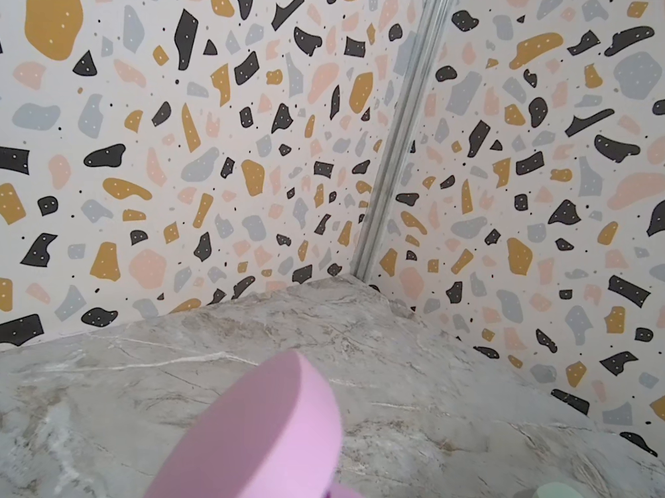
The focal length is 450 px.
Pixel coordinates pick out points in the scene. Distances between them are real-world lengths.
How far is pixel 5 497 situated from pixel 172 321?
30.4cm

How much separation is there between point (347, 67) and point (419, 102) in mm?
192

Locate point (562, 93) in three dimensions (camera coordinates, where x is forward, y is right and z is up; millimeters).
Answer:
(748, 345, 218)

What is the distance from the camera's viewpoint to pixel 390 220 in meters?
0.953

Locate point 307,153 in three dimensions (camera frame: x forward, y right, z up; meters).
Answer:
(0.751, -0.046, 0.145)

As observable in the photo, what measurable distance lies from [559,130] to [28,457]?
80.9 centimetres

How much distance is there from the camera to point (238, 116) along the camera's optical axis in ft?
2.042

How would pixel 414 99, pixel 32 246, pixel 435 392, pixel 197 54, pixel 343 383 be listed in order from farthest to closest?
1. pixel 414 99
2. pixel 435 392
3. pixel 343 383
4. pixel 197 54
5. pixel 32 246

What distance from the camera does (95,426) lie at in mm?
402

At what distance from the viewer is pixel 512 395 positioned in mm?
685

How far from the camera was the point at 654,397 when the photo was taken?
27.95 inches

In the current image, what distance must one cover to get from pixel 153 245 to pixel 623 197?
0.681 meters

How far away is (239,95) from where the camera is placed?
610 millimetres

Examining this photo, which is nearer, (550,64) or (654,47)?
(654,47)

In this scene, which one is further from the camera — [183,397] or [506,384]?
[506,384]

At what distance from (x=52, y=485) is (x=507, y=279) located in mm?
736

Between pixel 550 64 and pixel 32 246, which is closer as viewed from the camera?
pixel 32 246

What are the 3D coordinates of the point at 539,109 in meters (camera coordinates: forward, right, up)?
(0.769, 0.320, 0.202)

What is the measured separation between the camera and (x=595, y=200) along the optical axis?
2.405 feet

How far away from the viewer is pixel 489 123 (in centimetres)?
81.4

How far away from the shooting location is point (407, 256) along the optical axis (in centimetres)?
93.8

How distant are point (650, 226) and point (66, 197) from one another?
782mm

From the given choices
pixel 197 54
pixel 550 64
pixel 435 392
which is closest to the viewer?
pixel 197 54
